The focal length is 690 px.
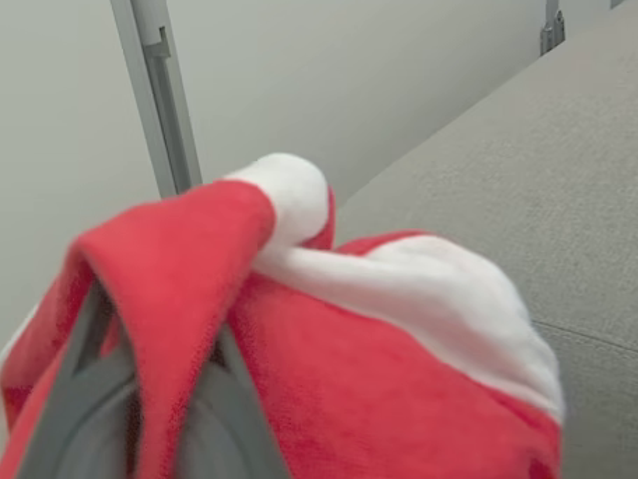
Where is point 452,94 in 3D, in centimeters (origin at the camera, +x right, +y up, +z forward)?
(23.1, 26.1, 130.2)

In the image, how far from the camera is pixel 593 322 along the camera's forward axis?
465 millimetres

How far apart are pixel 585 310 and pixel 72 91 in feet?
1.552

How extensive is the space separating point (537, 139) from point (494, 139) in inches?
1.55

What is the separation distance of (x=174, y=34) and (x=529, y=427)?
71.4 centimetres

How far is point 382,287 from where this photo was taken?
103mm

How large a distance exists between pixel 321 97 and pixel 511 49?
2.100ft

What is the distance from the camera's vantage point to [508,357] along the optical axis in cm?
10.2

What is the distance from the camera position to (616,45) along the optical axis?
2.740 feet

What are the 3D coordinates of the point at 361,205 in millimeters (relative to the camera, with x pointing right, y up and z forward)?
(36, 32, 648)

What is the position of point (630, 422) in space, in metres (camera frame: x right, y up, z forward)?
(0.175, -0.105, 0.443)

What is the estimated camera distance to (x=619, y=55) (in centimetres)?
80.6

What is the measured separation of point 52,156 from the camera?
635 mm

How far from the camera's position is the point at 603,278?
48.1 centimetres

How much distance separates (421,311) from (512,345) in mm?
13

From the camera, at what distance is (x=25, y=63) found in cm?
59.2

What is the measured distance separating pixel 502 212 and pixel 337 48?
1.689 feet

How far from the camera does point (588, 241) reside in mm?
510
